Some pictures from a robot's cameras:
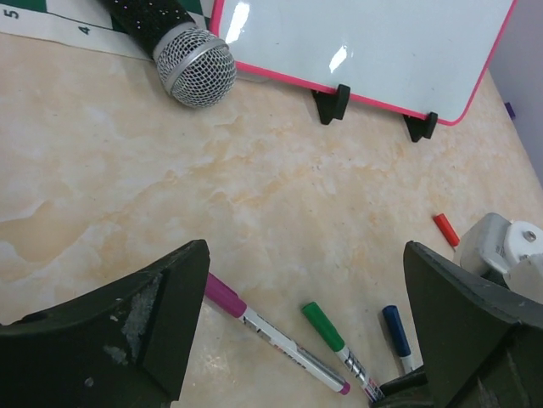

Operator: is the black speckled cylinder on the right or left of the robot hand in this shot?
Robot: left
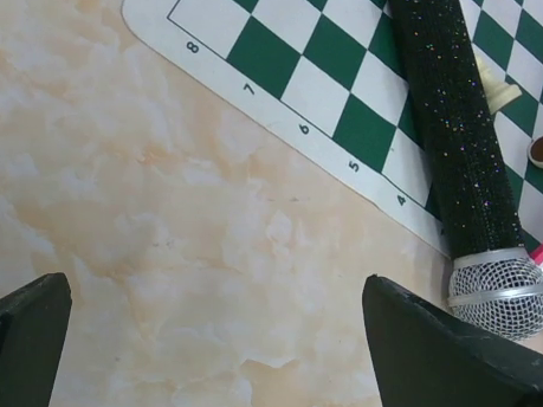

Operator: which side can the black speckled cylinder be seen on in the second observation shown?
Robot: right
